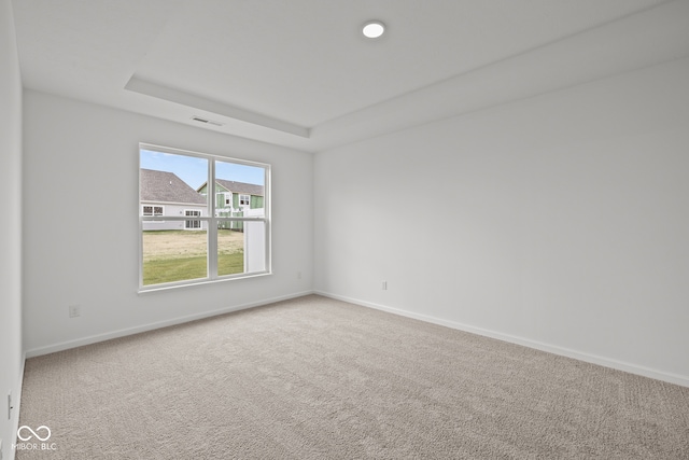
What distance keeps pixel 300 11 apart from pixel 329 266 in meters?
3.82

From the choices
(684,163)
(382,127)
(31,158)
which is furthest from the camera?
(382,127)

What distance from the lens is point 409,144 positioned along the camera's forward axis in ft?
13.9

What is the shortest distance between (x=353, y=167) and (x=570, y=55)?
9.71ft

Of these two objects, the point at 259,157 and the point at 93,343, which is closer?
the point at 93,343

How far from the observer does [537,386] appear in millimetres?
2463

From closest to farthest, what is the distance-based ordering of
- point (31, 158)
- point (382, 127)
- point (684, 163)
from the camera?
point (684, 163) → point (31, 158) → point (382, 127)

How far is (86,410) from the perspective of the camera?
7.00 feet

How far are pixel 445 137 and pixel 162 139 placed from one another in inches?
134

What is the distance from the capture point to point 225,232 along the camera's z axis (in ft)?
14.9

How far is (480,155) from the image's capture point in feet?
11.8

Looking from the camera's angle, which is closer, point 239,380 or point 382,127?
point 239,380

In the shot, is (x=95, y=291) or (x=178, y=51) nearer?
(x=178, y=51)

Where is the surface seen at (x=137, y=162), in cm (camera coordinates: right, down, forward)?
(-234, -77, 361)

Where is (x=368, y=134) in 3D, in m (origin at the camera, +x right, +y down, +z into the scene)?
(0.34, -1.34, 4.46)

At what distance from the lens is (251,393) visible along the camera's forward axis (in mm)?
2369

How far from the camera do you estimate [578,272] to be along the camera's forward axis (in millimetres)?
2947

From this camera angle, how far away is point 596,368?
9.02 ft

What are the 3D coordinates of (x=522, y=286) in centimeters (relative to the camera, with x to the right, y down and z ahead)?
(184, 58, 329)

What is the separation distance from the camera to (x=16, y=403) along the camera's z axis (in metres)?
2.02

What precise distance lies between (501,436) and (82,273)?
3.91 m

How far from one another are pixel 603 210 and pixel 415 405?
235 centimetres

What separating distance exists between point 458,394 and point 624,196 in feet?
7.15
